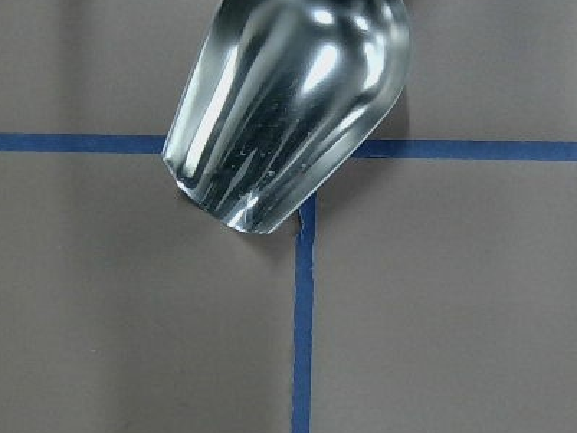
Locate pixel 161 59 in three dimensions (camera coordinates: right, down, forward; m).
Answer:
(-0.068, -0.085, 0.366)

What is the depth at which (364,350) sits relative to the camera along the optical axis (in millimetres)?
350

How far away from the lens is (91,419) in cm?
36.6

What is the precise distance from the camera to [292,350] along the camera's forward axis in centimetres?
35.4

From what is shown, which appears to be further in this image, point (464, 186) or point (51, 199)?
point (51, 199)

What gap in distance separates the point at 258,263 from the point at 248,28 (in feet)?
0.400

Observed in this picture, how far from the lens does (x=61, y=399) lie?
36.8 cm

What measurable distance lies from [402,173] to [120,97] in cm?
15.8

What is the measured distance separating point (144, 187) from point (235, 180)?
0.053 metres

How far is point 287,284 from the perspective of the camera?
0.355 m

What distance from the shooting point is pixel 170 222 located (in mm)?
364

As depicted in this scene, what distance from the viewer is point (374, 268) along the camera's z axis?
350mm

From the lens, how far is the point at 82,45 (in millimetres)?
371

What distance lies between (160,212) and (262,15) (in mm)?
117

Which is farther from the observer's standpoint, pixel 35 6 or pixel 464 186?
pixel 35 6

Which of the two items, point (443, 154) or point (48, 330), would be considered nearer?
point (443, 154)

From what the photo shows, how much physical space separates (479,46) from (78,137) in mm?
221

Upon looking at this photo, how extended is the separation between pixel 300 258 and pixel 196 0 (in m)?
0.151

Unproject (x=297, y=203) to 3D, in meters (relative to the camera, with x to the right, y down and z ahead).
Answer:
(0.005, -0.007, 0.341)

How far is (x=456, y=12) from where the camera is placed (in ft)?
1.141

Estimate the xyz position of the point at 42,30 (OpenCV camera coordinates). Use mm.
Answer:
(-134, -102, 373)
